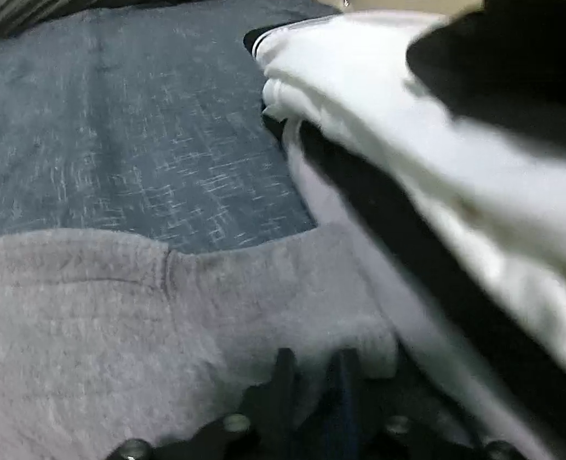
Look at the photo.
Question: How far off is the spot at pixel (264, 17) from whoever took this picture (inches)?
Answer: 16.9 in

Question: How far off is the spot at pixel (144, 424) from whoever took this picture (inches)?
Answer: 3.6 in

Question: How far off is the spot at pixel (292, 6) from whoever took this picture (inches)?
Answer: 19.2 in

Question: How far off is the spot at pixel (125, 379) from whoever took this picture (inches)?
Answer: 3.9 in

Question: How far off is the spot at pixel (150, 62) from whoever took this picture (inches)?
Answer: 11.5 in

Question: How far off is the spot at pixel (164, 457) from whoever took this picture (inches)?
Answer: 2.4 in

